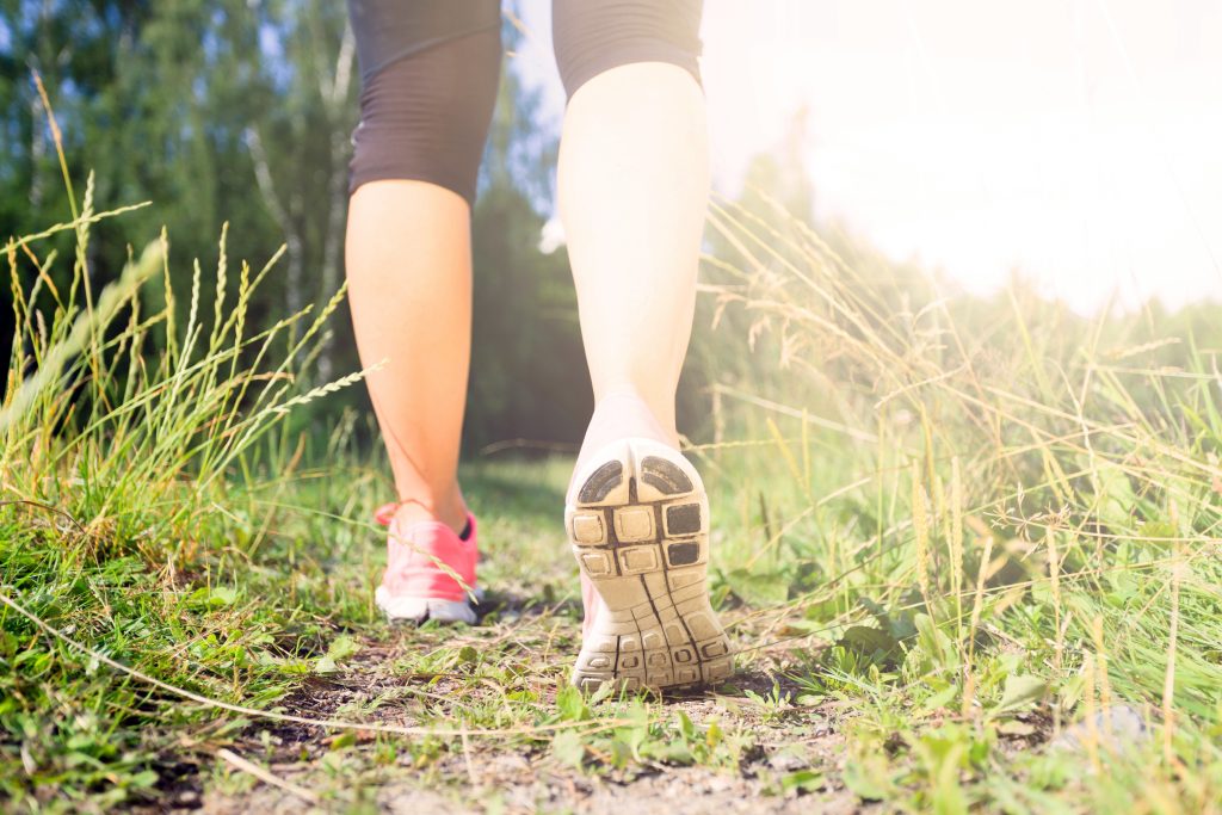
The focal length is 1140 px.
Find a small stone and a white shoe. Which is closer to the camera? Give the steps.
Small stone: pixel (1106, 730), depth ≈ 54.4 cm
White shoe: pixel (646, 569), depth ≈ 66.1 cm
Compare the depths: 54.4 < 66.1
Closer: small stone
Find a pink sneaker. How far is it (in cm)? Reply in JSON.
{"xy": [426, 570], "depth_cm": 88.8}
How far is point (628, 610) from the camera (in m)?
0.68
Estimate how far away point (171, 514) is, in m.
0.85
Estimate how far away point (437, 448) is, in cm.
89.2
